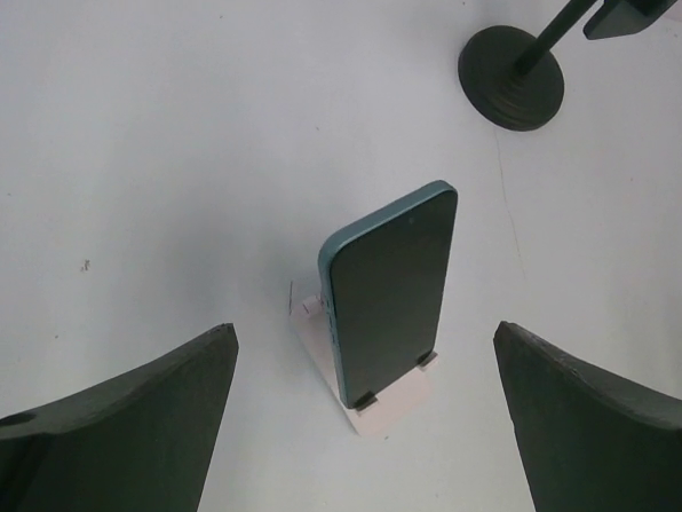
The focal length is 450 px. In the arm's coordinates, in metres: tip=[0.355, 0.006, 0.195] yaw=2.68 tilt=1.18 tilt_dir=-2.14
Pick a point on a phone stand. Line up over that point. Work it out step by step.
Phone stand: pixel (407, 391)
Where the gripper would land: (326, 350)
Error right in the picture ≈ 0.081 m
Error up in the picture ≈ -0.017 m
Picture right, in the arm's axes = (cos(yaw), sin(yaw)) = (cos(2.68), sin(2.68)) = (-0.895, 0.445)
Picture up, in the arm's axes = (-sin(yaw), cos(yaw)) = (-0.445, -0.895)
Move = error right × picture right + error up × picture up = 0.081 × (-0.895, 0.445) + (-0.017) × (-0.445, -0.895) = (-0.065, 0.051) m
New position = tip + move = (0.355, 0.006) + (-0.065, 0.051) = (0.290, 0.057) m
Length of the move = √((-0.065)² + 0.051²) = 0.083 m
Lined up to begin with (within 0.02 m)? 0.083 ≥ 0.02, so no
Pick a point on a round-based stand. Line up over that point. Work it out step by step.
Round-based stand: pixel (520, 102)
Where the gripper would land: (326, 350)
Error right in the picture ≈ 0.198 m
Error up in the picture ≈ 0.249 m
Picture right, in the arm's axes = (cos(yaw), sin(yaw)) = (cos(2.68), sin(2.68)) = (-0.895, 0.445)
Picture up, in the arm's axes = (-sin(yaw), cos(yaw)) = (-0.445, -0.895)
Move = error right × picture right + error up × picture up = 0.198 × (-0.895, 0.445) + 0.249 × (-0.445, -0.895) = (-0.288, -0.135) m
New position = tip + move = (0.355, 0.006) + (-0.288, -0.135) = (0.067, -0.129) m
Length of the move = √((-0.288)² + (-0.135)²) = 0.318 m
Lined up to begin with (within 0.02 m)? 0.318 ≥ 0.02, so no
